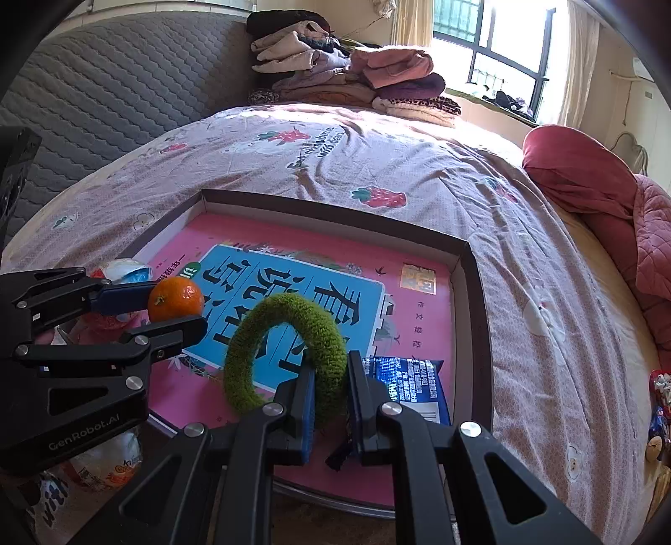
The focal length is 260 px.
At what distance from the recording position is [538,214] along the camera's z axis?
1.133ft

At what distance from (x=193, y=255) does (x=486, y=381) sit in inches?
10.31

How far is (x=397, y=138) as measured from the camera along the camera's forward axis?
0.512 meters

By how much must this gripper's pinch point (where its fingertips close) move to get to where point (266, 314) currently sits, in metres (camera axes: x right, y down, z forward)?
(-0.036, -0.026, 0.003)

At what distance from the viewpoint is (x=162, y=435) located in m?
0.102

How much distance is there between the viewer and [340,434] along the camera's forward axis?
12.5 centimetres

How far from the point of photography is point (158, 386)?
0.133m

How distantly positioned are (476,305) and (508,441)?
10.4 centimetres

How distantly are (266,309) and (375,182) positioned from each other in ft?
0.955

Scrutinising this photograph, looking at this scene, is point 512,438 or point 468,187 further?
point 468,187

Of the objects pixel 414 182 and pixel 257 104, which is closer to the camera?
pixel 414 182

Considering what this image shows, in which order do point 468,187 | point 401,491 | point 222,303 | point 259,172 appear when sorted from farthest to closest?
1. point 468,187
2. point 259,172
3. point 222,303
4. point 401,491

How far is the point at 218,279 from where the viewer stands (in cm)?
20.2

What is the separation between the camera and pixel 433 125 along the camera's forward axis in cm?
76.3

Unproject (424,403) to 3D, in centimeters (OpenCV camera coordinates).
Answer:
(4.5, 5.5, 11.4)

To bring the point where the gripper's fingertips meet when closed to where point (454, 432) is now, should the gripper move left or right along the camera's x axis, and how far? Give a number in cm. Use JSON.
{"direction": "right", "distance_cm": 3.8}

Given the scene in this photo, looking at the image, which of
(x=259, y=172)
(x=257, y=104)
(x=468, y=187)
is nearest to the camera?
(x=259, y=172)

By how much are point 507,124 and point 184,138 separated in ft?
9.040

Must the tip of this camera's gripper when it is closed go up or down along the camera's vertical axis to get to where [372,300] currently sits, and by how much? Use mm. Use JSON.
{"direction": "up", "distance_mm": 31}

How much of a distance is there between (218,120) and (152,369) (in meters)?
0.747

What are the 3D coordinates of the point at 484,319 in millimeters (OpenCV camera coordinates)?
(105, 18, 156)

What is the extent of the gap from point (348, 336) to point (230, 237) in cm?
16.0

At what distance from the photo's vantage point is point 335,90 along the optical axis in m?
0.876

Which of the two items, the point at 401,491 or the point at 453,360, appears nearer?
the point at 401,491

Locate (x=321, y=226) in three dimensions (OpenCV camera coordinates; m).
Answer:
(-0.011, -0.067, 0.250)

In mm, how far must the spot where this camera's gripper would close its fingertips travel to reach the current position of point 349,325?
54

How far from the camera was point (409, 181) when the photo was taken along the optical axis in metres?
0.359
